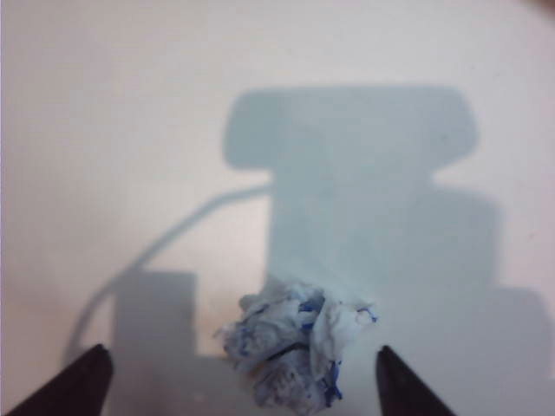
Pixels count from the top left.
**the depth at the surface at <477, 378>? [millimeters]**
132 mm

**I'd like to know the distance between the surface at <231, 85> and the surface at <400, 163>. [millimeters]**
64 mm

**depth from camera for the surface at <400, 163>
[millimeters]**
132 mm

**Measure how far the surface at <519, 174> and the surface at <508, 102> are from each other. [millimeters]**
23 mm

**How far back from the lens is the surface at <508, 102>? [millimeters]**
127 mm

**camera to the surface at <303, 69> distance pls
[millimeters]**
135 mm

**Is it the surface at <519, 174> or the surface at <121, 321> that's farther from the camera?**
the surface at <121, 321>

